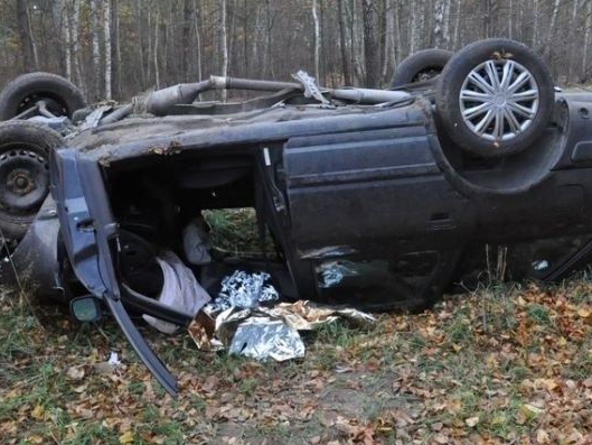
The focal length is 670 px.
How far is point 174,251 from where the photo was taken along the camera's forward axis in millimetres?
4933

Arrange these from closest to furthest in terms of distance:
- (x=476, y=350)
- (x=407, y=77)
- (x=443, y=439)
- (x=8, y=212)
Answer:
(x=443, y=439), (x=476, y=350), (x=8, y=212), (x=407, y=77)

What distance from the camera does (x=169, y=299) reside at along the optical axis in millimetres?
4176

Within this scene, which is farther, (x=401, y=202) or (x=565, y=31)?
(x=565, y=31)

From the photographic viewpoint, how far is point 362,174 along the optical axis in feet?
12.4

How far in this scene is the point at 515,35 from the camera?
2420 cm

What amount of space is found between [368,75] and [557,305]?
12.5 m

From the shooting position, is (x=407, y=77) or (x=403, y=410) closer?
(x=403, y=410)

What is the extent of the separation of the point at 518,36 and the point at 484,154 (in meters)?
20.6

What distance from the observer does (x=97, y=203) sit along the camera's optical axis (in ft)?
11.9

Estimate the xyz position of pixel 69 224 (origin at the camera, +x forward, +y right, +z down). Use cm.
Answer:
(359, -118, 1)

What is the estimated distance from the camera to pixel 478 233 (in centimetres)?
396

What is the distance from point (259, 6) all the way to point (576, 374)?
32096 millimetres

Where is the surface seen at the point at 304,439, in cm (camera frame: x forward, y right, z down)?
(311, 4, 100)

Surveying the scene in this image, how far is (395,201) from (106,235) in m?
1.59

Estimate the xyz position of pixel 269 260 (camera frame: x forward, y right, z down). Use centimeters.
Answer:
(483, -19, 27)

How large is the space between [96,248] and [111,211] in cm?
25

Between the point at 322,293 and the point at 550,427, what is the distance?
5.20 feet

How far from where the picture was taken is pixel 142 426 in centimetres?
326

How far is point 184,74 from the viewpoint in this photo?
72.0 ft

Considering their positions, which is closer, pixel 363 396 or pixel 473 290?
pixel 363 396

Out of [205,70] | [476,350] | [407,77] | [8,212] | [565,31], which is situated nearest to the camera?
[476,350]

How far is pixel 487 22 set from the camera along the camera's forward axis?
45.9 ft
